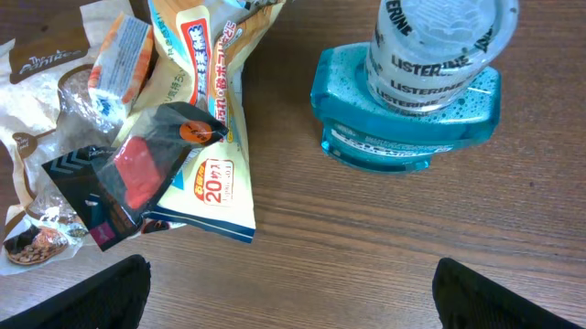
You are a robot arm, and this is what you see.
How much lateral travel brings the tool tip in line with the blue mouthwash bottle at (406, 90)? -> Estimate: 3.2cm right.
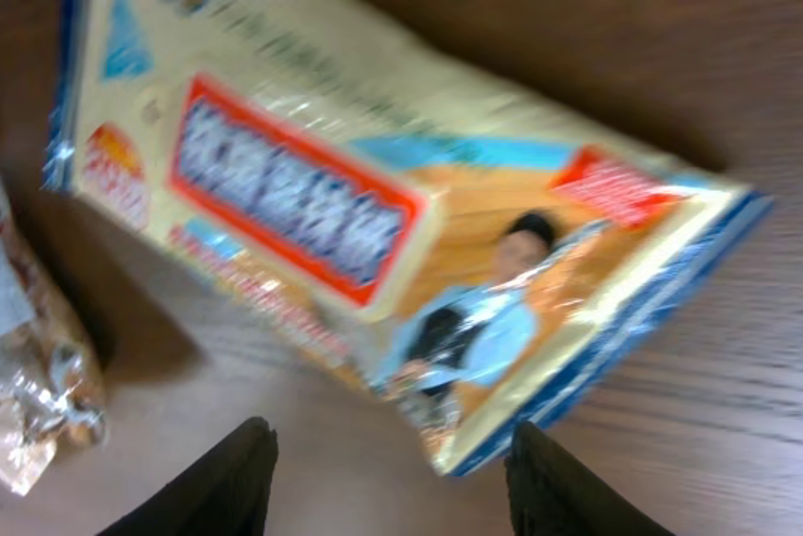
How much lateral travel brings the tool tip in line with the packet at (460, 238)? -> Estimate: 2.1cm right.
